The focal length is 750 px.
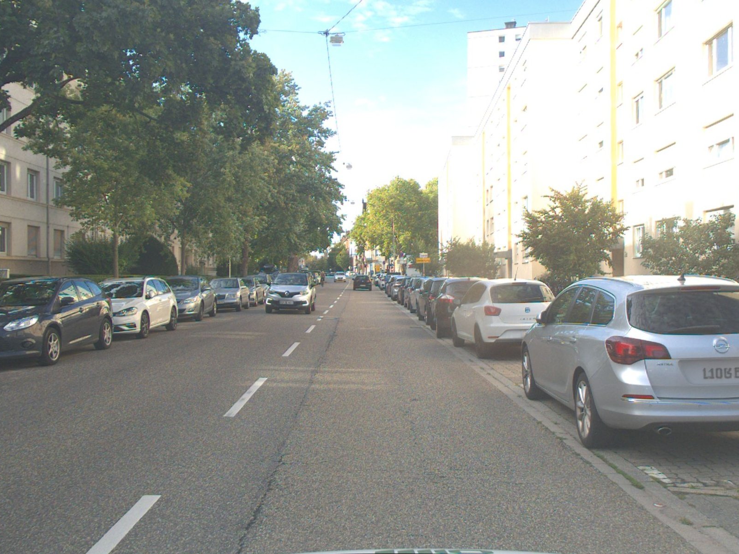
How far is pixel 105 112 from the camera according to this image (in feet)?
75.9

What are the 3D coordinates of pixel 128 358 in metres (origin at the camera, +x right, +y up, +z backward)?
(-4.21, -1.37, -13.21)

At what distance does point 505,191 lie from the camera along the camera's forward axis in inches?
2252

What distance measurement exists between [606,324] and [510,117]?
5143 cm

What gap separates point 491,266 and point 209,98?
39632 mm

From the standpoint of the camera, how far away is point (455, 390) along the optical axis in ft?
32.9

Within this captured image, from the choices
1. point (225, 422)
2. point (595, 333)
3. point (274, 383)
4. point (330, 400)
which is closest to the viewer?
point (595, 333)

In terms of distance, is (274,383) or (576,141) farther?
(576,141)

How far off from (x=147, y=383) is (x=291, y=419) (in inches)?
124

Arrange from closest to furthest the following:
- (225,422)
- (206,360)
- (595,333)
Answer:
(595,333) → (225,422) → (206,360)

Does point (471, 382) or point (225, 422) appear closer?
point (225, 422)

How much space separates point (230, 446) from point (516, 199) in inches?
1855

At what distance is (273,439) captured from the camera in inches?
279

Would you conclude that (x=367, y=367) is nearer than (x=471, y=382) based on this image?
No

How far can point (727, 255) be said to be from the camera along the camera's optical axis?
21663 millimetres

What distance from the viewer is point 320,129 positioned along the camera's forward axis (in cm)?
6579

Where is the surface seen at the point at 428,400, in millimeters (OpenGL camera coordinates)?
(735, -1462, -9285)

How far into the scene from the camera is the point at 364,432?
7.41 metres

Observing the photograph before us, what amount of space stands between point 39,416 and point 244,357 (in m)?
5.92

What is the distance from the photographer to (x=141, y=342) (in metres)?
16.6

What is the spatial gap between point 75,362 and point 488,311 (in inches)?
289

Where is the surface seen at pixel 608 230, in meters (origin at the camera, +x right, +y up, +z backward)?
(9.98, 1.86, -30.73)

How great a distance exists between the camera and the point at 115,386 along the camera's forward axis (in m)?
9.99
